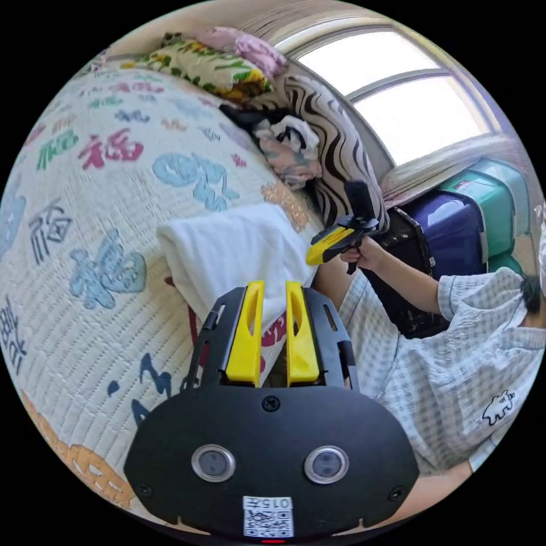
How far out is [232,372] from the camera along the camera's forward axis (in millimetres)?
61

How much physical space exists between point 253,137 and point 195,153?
370 mm

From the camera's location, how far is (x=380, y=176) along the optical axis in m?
0.802

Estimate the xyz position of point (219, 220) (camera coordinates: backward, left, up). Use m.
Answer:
(-0.197, 0.075, 0.077)

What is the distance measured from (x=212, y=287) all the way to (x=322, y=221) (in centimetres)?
55.8

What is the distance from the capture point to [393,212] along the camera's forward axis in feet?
2.200

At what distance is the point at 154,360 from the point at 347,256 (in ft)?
1.191

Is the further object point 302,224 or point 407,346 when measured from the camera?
point 302,224

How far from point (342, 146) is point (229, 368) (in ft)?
2.440

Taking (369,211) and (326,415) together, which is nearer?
(326,415)

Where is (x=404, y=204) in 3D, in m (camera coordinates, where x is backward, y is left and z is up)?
(-0.681, -0.737, 0.424)

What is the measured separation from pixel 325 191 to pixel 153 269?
0.618 metres

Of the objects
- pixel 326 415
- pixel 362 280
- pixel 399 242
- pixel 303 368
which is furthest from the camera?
pixel 399 242

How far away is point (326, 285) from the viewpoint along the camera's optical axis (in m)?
0.474

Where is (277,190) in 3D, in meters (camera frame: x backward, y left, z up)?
(-0.422, -0.005, 0.253)

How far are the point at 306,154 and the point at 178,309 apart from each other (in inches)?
24.21

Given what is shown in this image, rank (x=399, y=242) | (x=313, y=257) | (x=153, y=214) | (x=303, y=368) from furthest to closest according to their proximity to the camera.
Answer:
(x=399, y=242) > (x=313, y=257) > (x=153, y=214) > (x=303, y=368)

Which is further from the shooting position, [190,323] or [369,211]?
[369,211]

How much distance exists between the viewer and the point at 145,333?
121 mm

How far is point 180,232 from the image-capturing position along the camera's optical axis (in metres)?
0.147

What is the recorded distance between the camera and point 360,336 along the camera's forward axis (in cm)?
33.0

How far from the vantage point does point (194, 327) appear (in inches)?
6.43

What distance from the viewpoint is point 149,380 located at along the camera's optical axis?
0.106 meters
